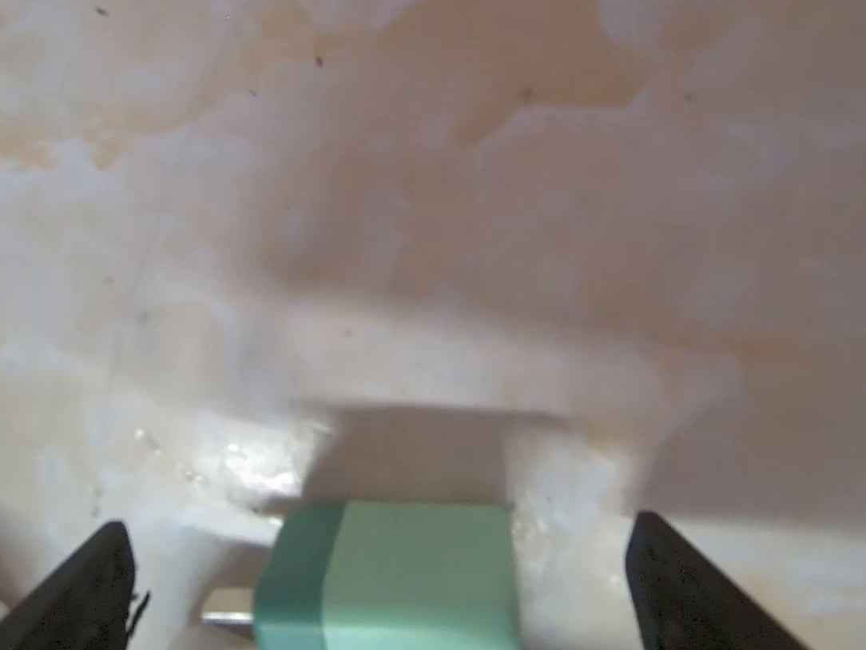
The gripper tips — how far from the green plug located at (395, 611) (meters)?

The green plug located at (395, 611) is 0.009 meters away.

